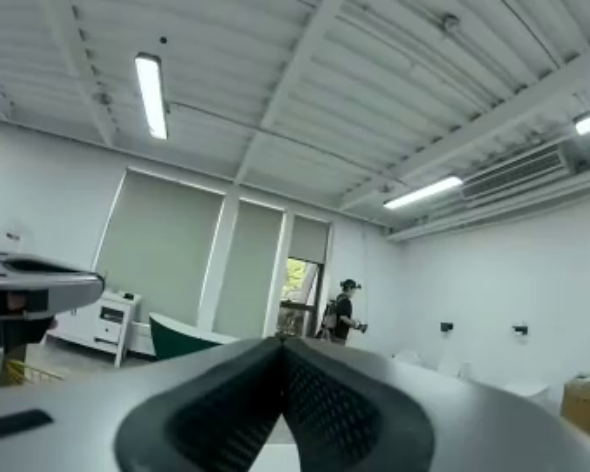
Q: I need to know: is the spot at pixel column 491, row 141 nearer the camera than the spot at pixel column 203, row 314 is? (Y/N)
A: Y
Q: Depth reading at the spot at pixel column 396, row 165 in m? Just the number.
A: 2.91
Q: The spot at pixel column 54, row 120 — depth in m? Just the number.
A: 2.72
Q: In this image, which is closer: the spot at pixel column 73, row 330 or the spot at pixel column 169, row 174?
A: spot at pixel column 73, row 330
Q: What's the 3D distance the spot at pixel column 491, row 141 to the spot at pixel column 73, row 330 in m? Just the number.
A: 4.88
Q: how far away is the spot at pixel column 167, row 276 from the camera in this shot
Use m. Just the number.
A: 3.39
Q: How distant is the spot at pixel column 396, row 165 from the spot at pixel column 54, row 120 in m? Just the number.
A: 4.74
